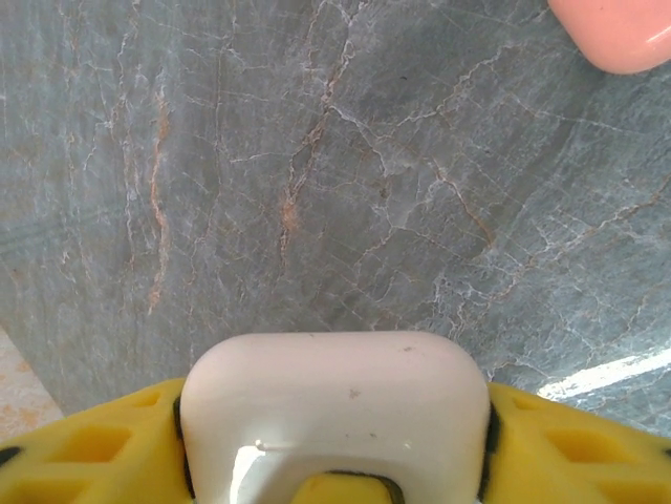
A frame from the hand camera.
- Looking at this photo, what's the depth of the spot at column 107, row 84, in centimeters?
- Approximately 25.5 cm.
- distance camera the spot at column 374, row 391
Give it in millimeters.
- I'd estimate 68 mm.
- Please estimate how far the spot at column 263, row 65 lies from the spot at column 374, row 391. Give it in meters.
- That's roughly 0.169 m.
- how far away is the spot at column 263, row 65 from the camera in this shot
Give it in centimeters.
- Around 19.0 cm.
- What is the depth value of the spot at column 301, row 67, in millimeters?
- Approximately 180 mm.
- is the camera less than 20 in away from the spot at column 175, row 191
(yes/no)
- Yes.
